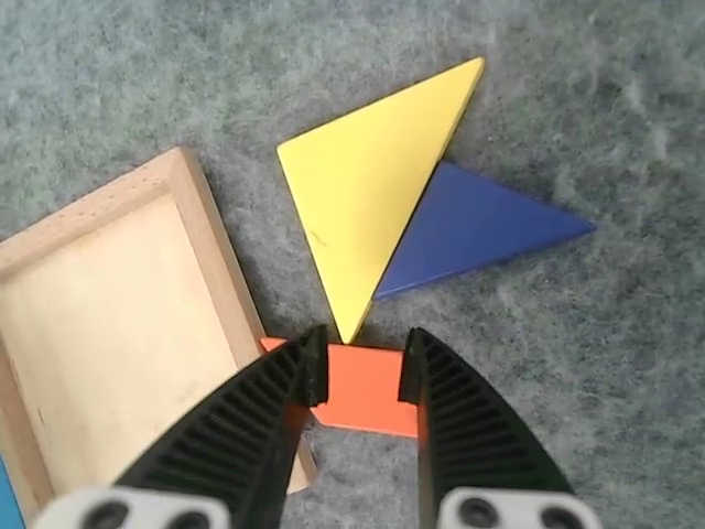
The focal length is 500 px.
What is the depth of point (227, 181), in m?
0.178
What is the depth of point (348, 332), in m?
0.161
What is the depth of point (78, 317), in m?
0.192
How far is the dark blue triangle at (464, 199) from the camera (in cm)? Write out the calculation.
Real size ≈ 3.1 cm
Opposite edges: (453, 165), (485, 264)
Size in pixels = √((485 - 453)² + (264 - 165)²) = 104 px
Depth = focal length · real size / size in pixels = 500 · 3.1 / 104 = 14.9 cm
